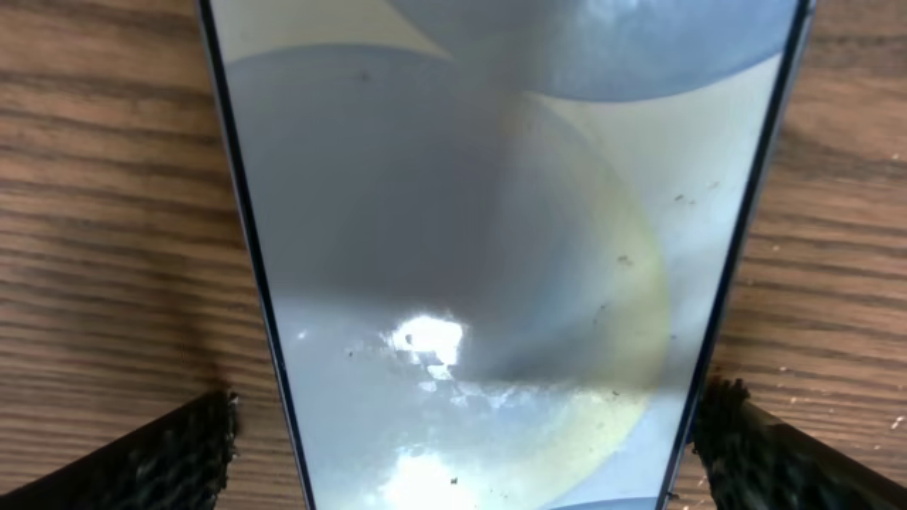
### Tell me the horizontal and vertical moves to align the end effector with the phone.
right: 7 mm, then up: 57 mm

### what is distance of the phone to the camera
64 mm

